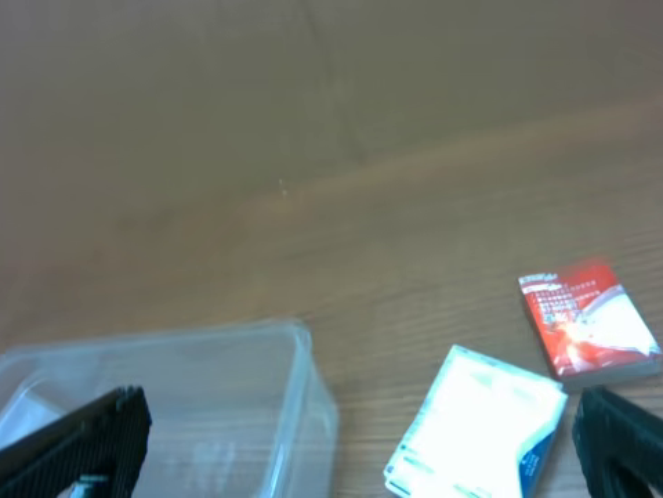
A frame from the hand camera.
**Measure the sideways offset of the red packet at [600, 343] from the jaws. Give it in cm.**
17.1 to the right

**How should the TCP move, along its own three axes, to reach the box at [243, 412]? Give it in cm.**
10.2 to the left, 23.2 down, 23.2 forward

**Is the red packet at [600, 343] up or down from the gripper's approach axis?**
down

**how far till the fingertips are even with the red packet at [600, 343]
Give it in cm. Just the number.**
18.6

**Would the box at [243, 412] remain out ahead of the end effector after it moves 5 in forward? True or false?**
true

